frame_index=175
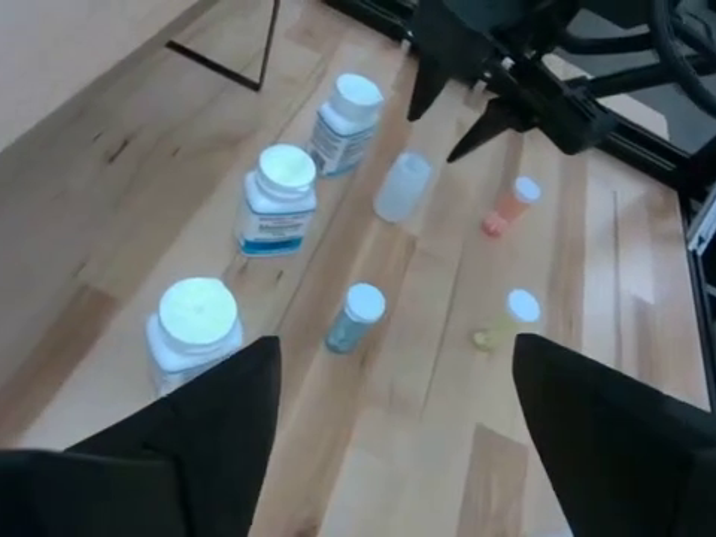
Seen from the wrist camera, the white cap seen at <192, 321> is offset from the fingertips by 0.09 m left.
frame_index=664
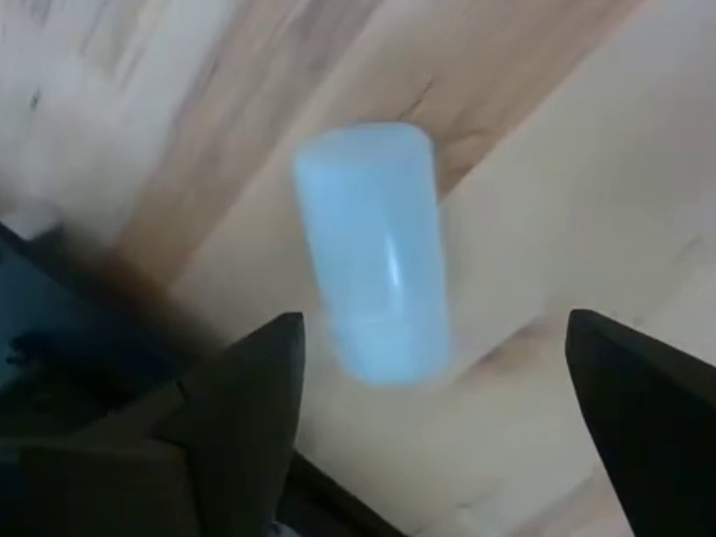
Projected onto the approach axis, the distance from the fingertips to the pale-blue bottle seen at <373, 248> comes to 0.03 m.
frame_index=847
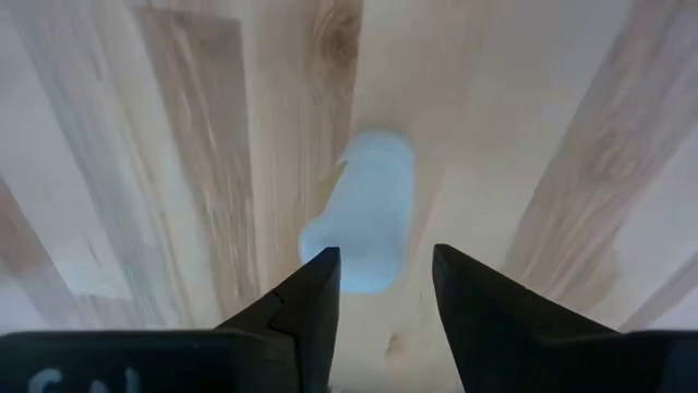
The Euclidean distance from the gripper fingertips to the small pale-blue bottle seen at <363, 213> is 0.02 m.
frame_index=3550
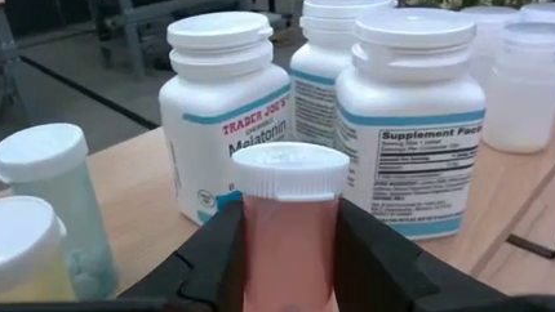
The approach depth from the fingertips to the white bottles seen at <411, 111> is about 0.03 m.
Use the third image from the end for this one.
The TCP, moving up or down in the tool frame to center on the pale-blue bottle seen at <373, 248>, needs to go 0.01 m up.
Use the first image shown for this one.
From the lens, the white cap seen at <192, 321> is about 0.25 m away.
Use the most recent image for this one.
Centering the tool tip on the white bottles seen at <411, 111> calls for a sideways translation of 0.04 m right.
